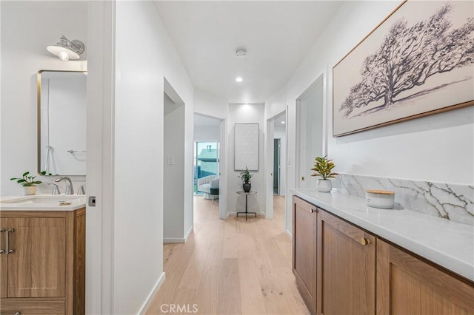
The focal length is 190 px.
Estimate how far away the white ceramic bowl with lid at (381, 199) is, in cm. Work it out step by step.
Opposite edges: (365, 198), (394, 199)
Physical size ~ 15.1 cm
Size in the image = sqrt((394 - 365)**2 + (199 - 198)**2) = 29 px
Distance = focal length * physical size / size in the image = 190 * 15.1 / 29 = 98.9 cm
